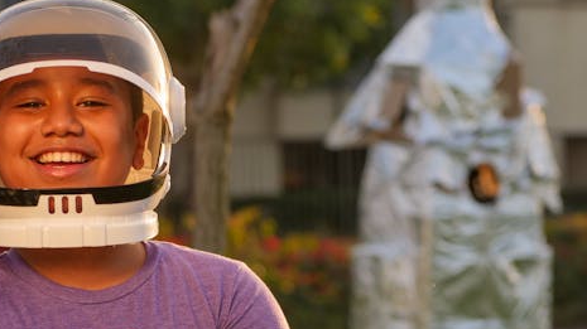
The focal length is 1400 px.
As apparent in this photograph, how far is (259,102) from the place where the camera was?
15751mm

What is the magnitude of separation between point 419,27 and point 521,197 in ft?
2.37

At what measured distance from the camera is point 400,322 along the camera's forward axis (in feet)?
17.1

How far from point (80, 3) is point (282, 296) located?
27.6 ft

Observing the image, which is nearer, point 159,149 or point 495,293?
point 159,149

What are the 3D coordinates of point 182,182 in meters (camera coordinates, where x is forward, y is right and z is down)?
(14.07, -1.12, 0.18)

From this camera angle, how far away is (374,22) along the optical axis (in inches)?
533

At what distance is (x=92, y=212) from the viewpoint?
187cm

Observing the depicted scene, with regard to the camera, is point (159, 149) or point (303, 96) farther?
point (303, 96)

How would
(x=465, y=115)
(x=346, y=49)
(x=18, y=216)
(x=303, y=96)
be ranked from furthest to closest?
(x=303, y=96)
(x=346, y=49)
(x=465, y=115)
(x=18, y=216)

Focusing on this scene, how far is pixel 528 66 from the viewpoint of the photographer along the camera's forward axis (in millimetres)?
15952

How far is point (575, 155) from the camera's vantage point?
18.1 meters

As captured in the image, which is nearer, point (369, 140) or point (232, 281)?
point (232, 281)

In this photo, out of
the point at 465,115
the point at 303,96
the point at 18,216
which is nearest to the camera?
the point at 18,216

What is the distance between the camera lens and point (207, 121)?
4241 millimetres

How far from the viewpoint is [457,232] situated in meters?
4.95

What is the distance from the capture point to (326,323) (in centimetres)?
1056

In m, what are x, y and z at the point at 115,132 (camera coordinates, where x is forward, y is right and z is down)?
(1.92, -0.25, -0.04)

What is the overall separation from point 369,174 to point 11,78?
139 inches

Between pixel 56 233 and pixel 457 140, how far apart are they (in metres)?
3.23

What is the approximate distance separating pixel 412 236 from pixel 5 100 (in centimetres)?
329

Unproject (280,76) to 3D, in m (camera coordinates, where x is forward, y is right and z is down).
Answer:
(12.85, -0.12, -0.81)

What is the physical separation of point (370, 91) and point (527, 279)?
0.89 m
